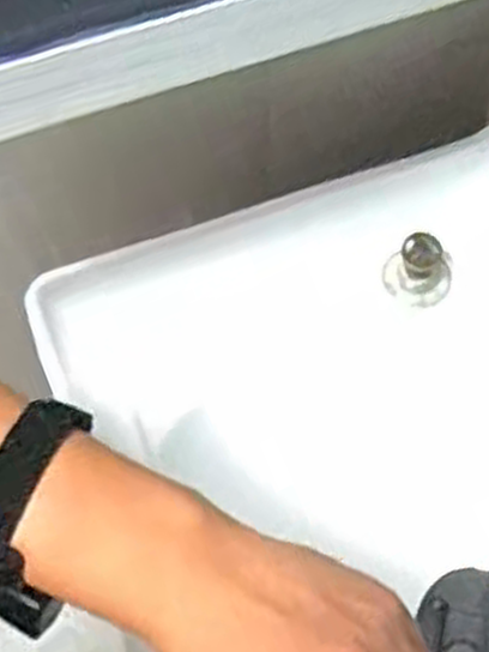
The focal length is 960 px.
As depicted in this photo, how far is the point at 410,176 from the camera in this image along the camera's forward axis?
0.84 metres

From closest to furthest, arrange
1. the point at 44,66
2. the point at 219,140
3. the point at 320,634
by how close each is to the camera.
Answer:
the point at 320,634 → the point at 44,66 → the point at 219,140

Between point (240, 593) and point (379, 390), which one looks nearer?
point (240, 593)

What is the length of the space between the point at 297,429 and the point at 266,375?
5.7cm

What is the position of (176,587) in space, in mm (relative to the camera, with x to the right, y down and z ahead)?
(-27, 106, 394)

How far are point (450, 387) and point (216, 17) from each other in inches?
18.31

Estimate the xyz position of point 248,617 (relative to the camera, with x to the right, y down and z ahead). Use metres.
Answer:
(0.002, 0.116, 0.383)

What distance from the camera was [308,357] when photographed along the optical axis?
0.86 meters

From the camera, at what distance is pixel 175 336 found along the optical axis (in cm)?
85.5

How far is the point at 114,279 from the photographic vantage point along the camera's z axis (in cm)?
84.0

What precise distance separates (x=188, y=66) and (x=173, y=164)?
1.118ft

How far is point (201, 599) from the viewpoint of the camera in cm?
39.1

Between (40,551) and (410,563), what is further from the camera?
(410,563)

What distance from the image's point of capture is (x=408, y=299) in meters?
0.84

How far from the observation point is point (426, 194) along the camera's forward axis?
0.84 meters

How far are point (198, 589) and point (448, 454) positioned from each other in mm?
494

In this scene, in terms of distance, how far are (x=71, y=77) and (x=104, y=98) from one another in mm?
24

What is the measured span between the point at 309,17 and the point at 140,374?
0.43 metres

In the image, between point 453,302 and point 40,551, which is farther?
point 453,302

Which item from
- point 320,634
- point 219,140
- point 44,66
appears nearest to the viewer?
point 320,634

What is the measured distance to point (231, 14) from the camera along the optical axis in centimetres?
47.7

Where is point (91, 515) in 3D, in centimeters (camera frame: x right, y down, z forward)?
(-6.2, 7.8, 40.1)

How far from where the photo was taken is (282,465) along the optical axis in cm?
86.7
